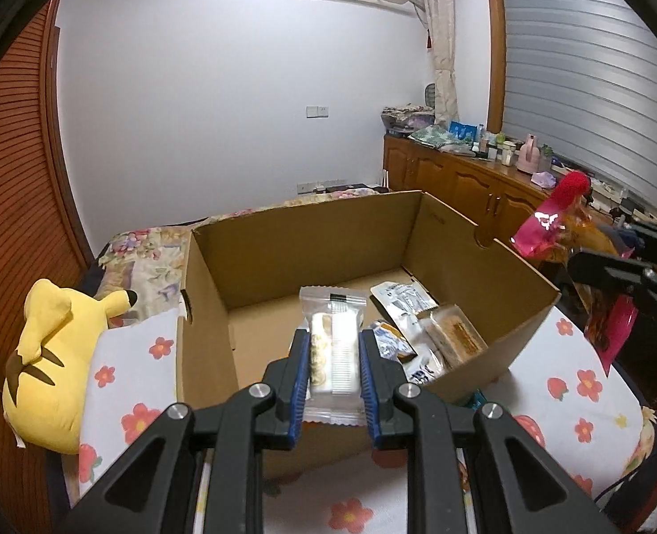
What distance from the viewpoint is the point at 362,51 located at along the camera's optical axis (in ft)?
5.216

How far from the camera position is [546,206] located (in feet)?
0.393

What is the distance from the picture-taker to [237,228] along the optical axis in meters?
0.291

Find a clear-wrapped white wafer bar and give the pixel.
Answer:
(334, 350)

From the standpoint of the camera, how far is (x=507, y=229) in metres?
1.219

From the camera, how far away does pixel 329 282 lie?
37.8cm

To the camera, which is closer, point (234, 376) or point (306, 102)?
point (234, 376)

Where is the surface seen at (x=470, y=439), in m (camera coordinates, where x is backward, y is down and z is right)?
(-0.062, 0.052, 0.042)

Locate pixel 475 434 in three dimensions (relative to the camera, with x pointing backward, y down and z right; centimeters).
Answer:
(-6.1, 5.0, 4.3)

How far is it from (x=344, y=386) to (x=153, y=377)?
0.875 ft

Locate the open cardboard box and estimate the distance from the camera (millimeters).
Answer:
(294, 248), 330 millimeters

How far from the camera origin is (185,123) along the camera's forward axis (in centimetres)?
146.9

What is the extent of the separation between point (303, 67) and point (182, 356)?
6.643 feet

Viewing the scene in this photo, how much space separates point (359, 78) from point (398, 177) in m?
0.861

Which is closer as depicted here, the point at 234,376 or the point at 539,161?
the point at 234,376

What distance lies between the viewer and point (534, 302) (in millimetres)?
209

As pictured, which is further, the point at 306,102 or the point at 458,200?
the point at 306,102

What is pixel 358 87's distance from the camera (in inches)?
69.49

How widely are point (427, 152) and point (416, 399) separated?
1.902 m
